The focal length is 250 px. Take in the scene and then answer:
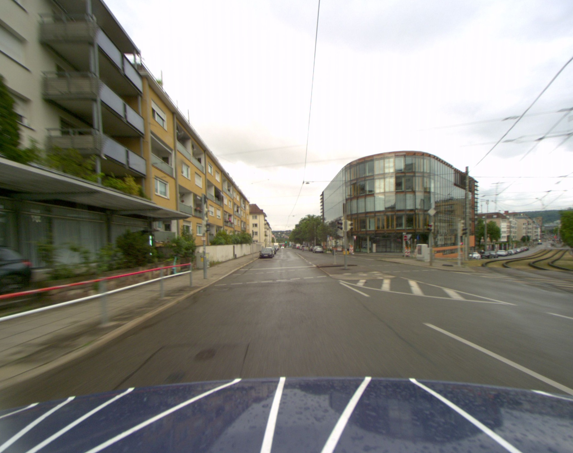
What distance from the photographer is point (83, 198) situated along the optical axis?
850 cm

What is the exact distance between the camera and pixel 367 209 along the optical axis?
45.0m

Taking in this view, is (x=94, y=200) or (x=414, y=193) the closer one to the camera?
(x=94, y=200)

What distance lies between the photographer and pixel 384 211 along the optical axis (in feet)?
143

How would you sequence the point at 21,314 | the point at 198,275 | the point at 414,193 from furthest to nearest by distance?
the point at 414,193
the point at 198,275
the point at 21,314

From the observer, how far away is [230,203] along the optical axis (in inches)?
1858

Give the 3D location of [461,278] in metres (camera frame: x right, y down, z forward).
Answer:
(8.26, 2.47, 11.87)

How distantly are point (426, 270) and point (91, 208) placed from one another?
58.5ft

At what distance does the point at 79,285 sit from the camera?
7.16 m

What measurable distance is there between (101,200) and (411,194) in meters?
43.4

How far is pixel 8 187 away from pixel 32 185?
0.85 meters

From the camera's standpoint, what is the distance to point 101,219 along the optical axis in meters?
12.9

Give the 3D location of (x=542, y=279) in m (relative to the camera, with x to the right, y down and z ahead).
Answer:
(12.12, 2.52, 11.92)

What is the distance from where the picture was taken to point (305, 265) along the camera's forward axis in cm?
1953

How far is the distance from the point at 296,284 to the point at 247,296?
2656 millimetres

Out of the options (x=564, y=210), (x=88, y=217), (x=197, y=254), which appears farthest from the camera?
(x=564, y=210)

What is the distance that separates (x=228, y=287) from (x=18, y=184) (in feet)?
23.5

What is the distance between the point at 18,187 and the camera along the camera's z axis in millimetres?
7218

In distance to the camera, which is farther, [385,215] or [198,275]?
[385,215]

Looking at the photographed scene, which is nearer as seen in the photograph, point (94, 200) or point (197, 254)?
point (94, 200)

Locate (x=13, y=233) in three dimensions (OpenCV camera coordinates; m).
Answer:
(-9.13, 0.25, 8.36)

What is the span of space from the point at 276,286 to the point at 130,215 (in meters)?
8.66

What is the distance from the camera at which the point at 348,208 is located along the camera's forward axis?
161ft
